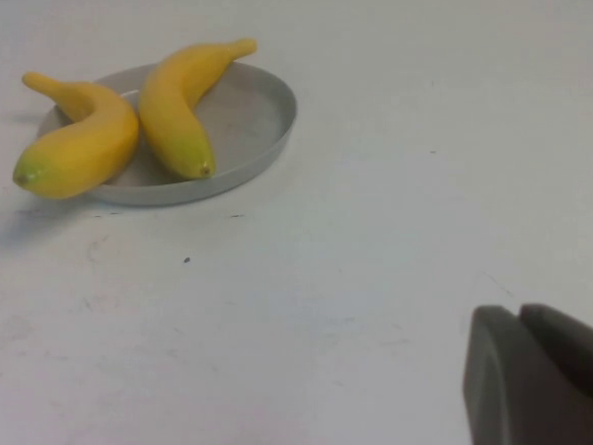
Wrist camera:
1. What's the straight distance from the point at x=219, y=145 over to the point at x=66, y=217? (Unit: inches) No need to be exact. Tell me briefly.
Roughly 5 inches.
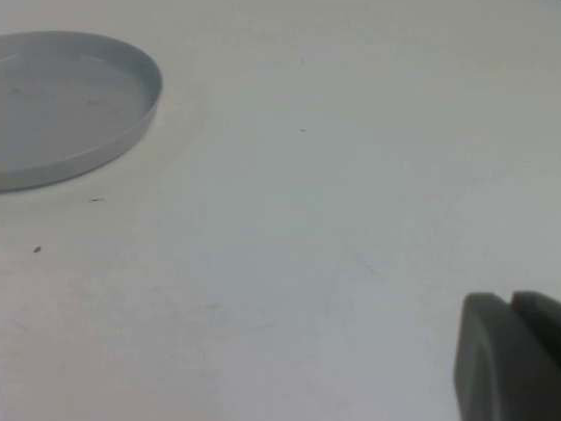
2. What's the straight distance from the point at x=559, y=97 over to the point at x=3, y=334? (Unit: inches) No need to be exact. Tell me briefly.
Roughly 16 inches.
